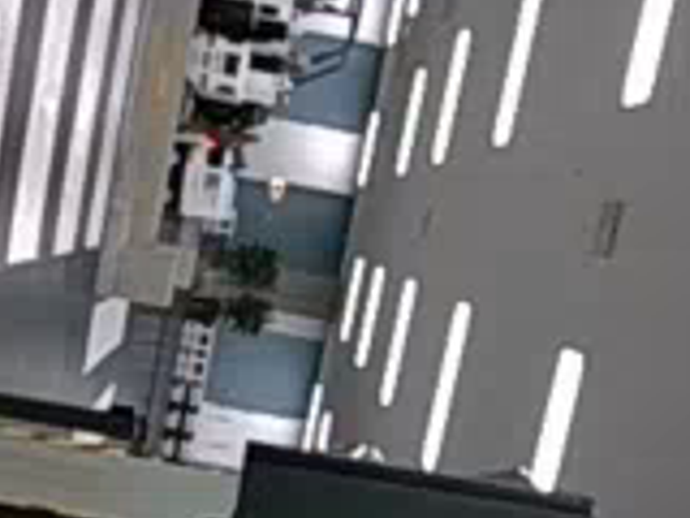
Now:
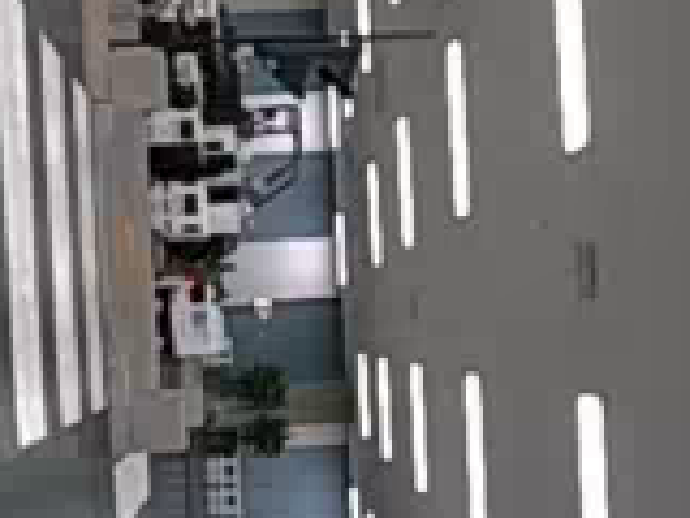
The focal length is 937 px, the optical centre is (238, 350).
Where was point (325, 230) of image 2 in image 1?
[357, 126]
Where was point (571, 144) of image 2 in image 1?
[630, 98]
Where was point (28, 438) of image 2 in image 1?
[16, 256]
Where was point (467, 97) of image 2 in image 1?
[538, 24]
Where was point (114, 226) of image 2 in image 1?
[149, 66]
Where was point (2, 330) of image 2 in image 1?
[15, 141]
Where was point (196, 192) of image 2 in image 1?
[239, 53]
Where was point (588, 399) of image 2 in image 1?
[571, 354]
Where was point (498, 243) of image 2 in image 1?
[527, 181]
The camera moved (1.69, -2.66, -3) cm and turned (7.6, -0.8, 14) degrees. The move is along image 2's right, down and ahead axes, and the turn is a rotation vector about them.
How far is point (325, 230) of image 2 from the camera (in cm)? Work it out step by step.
Match in image 1: (357, 126)
Lens distortion: small
Corrected for the turn = (357, 126) rotated by (-7.6, 0.8, -14) degrees = (326, 230)
Shift in x = 326 - 325 = 1 px, too small to triangulate
Depth by eye ≈ 1307.2 cm
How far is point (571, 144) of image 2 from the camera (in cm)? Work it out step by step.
Match in image 1: (630, 98)
Lens distortion: small
Corrected for the turn = (630, 98) rotated by (-7.6, 0.8, -14) degrees = (576, 140)
Shift in x = 576 - 571 = 5 px, too small to triangulate
Depth by eye ≈ 454.3 cm
